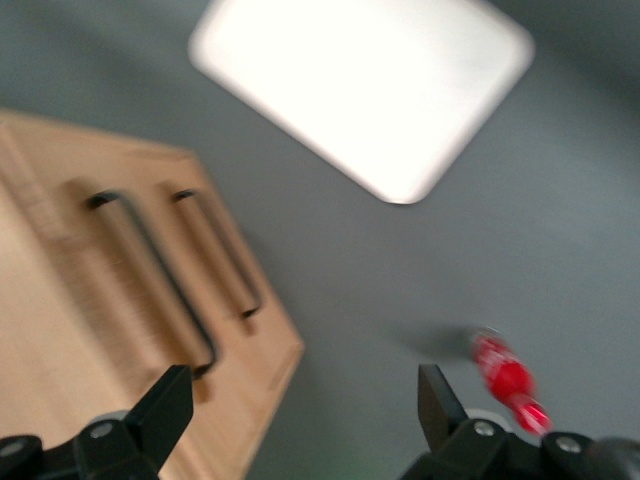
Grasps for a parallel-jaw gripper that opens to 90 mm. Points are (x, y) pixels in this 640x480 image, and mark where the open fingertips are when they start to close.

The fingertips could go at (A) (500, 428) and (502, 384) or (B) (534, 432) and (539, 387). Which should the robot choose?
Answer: B

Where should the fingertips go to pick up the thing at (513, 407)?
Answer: [[493, 424], [558, 391]]

